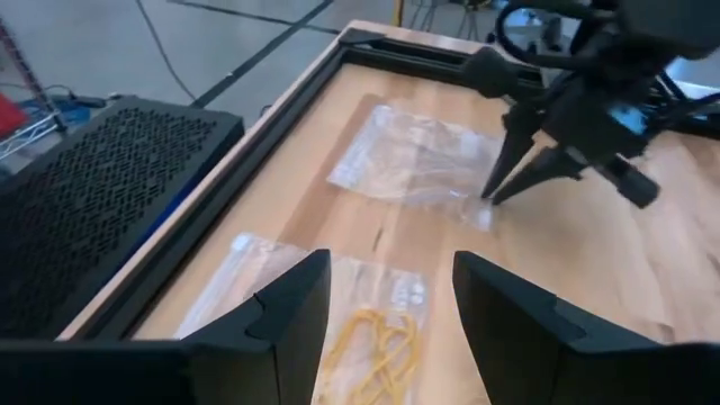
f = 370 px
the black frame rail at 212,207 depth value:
29.8 centimetres
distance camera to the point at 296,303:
7.1 centimetres
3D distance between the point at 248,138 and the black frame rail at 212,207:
9.3 centimetres
